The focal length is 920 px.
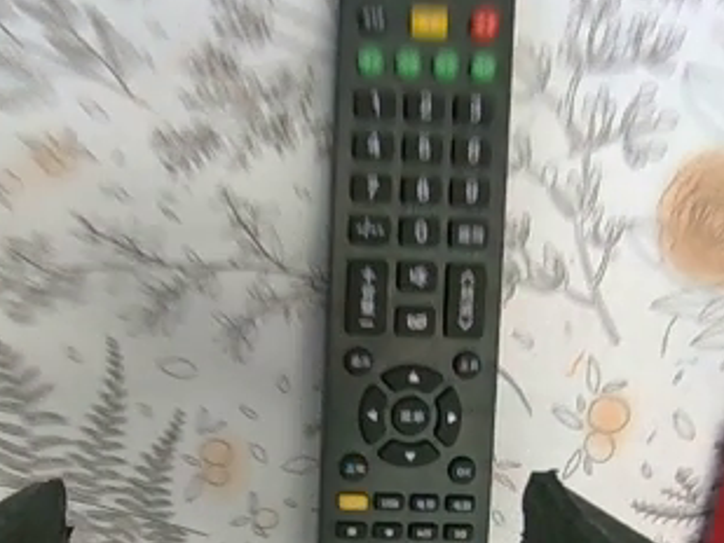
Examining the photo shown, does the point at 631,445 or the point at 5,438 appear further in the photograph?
the point at 631,445

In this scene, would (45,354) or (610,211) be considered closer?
(45,354)

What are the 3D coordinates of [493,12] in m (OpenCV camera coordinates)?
(0.034, -0.067, 0.253)

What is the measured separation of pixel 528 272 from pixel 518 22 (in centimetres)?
7.0

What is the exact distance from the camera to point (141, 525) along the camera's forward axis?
0.254 m

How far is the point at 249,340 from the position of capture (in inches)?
10.18

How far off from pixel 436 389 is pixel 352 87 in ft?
0.269

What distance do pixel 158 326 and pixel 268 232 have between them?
40 millimetres

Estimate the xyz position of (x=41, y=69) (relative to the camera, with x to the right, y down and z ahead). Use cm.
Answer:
(-8.6, -5.4, 24.9)

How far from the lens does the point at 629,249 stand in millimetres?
276

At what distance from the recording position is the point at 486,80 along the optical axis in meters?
0.251

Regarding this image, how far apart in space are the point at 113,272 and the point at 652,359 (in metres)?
0.159

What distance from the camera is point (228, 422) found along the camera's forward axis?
0.847ft

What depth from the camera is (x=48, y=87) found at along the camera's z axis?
0.816 ft

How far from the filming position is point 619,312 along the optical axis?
0.906ft

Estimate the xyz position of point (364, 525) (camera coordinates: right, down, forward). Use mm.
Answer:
(1, 68, 240)

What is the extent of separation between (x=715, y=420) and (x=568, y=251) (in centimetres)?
7.0

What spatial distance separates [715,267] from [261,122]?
0.459 feet

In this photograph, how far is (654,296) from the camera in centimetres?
27.8

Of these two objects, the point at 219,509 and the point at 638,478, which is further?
the point at 638,478

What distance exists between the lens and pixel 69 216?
0.250 meters
